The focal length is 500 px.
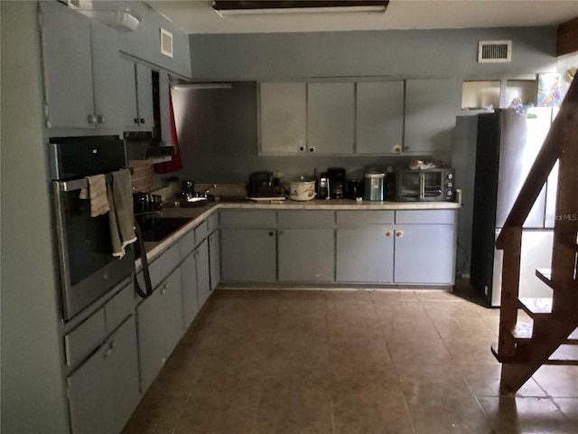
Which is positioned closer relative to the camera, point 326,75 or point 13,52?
point 13,52

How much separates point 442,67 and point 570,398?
10.1 feet

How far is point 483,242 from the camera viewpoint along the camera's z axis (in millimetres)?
4656

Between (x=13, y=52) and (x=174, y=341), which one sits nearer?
(x=13, y=52)

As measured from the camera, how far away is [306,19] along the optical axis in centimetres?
430

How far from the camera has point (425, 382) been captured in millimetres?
3236

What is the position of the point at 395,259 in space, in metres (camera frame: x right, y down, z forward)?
(1.03, 0.41, 4.85)

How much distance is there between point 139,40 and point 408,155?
8.83 feet

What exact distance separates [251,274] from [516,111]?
2.83m

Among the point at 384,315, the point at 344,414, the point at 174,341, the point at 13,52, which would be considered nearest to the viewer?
the point at 13,52

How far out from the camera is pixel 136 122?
10.8 feet

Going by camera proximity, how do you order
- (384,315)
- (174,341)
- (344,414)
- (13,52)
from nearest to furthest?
(13,52) → (344,414) → (174,341) → (384,315)

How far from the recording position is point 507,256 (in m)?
3.11

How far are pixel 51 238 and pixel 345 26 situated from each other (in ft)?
11.7

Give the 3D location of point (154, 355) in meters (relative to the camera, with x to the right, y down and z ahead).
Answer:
(-0.83, 0.85, 3.06)

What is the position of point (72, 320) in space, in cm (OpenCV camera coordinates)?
(-91, 43, 209)

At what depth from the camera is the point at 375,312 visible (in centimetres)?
443

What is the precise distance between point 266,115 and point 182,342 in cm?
232

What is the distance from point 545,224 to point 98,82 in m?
3.80

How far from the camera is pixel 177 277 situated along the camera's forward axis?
3533 millimetres

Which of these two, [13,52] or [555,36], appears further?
[555,36]

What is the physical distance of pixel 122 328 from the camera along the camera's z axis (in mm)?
2553

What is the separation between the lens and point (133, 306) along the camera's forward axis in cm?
271
